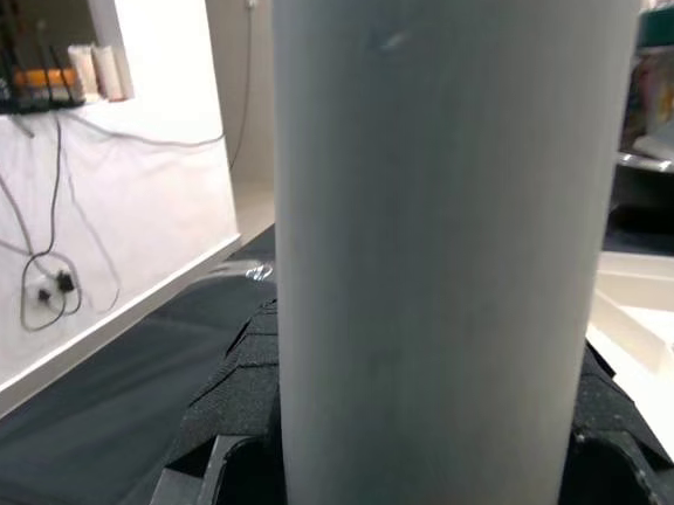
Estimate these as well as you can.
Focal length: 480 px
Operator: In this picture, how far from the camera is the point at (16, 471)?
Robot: 31.7 cm
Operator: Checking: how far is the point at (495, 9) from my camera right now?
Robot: 4.7 cm
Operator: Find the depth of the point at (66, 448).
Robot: 33.4 cm
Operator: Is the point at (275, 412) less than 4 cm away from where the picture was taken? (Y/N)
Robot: N
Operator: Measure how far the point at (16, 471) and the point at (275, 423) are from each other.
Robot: 34.6 cm
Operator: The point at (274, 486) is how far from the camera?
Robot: 6.3 cm
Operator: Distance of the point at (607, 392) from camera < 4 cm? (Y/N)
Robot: N
